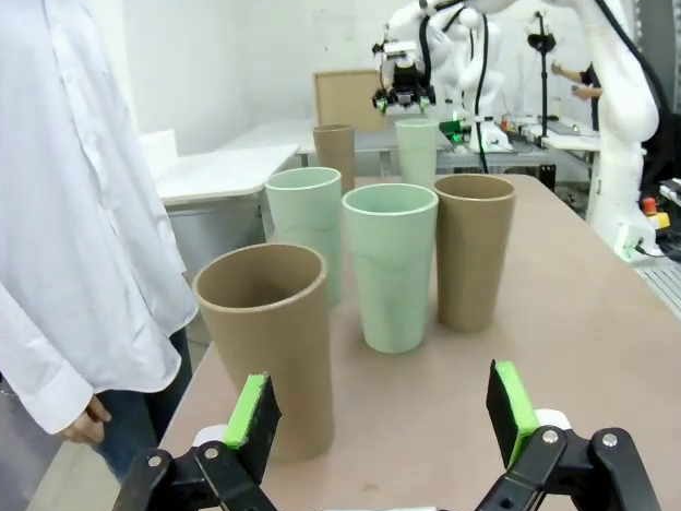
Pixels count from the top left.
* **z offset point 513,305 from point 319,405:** 18.3cm
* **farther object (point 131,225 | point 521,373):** Point 131,225
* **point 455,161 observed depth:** 195.1cm
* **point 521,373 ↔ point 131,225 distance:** 55.2cm
